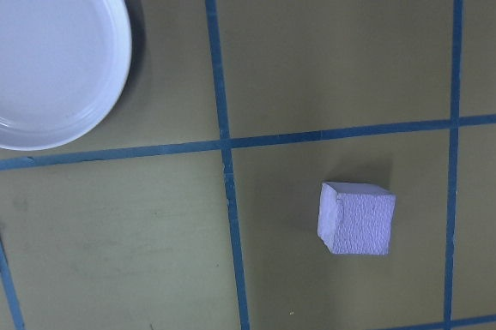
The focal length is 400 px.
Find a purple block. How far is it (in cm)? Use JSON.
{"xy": [355, 214], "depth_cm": 36.2}
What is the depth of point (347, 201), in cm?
35.8
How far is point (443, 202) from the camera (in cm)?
43.5
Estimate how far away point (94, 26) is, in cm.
35.7
